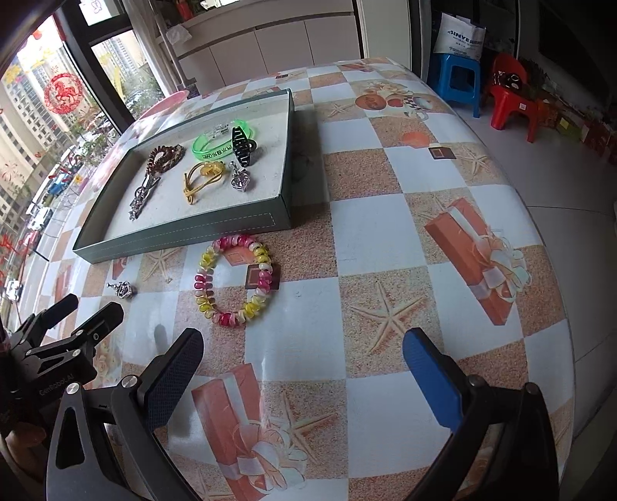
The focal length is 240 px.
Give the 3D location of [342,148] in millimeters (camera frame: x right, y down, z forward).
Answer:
(40, -115, 216)

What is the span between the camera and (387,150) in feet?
0.67

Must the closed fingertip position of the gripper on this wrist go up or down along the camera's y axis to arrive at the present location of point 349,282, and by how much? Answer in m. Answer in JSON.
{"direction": "up", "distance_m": 0.024}

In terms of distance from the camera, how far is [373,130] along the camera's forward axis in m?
0.22

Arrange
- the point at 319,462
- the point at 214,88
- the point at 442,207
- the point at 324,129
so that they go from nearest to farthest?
1. the point at 319,462
2. the point at 442,207
3. the point at 324,129
4. the point at 214,88

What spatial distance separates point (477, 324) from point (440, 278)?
41 mm

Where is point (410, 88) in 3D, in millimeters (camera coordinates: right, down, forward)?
(166, -269, 261)

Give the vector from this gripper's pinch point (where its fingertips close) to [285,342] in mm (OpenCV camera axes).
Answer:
(-11, 13, 13)

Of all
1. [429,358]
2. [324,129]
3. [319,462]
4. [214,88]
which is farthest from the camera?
[214,88]

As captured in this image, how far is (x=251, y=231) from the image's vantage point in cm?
18.0

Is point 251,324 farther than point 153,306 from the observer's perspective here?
No

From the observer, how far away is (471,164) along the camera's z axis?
17.2 cm

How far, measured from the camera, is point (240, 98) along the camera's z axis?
346 millimetres

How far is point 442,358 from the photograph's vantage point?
0.252ft

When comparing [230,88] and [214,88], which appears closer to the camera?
[230,88]

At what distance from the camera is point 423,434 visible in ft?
0.32

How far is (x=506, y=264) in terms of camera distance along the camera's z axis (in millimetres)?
126

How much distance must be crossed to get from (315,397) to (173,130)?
0.38 meters

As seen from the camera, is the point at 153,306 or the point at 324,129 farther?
the point at 324,129

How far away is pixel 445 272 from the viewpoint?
0.14 meters

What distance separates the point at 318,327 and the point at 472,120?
1.73m

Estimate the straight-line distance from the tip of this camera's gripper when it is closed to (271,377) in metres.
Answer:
0.04

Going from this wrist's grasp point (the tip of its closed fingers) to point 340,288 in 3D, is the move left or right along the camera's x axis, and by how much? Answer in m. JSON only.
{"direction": "right", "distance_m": 0.023}

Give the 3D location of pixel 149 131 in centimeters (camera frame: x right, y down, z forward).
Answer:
(-34.6, -30.0, 39.3)

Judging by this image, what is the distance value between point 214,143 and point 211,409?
29.3cm

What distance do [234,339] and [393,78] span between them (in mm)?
435

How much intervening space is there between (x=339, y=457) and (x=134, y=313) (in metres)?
0.20
